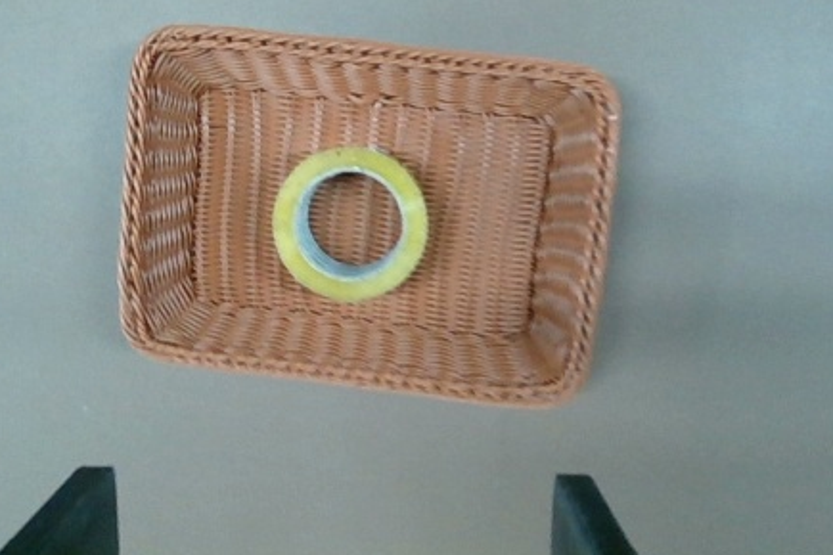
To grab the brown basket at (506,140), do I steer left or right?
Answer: Easy: right.
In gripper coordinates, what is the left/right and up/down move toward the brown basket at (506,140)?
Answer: It's 10.4 centimeters to the right and 9.8 centimeters up in the gripper's frame.
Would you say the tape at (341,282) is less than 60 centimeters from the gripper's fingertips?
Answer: yes
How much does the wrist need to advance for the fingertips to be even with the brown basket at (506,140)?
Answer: Still 41.8 centimeters.
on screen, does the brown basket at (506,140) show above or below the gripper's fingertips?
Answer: The brown basket at (506,140) appears above the gripper's fingertips in the picture.
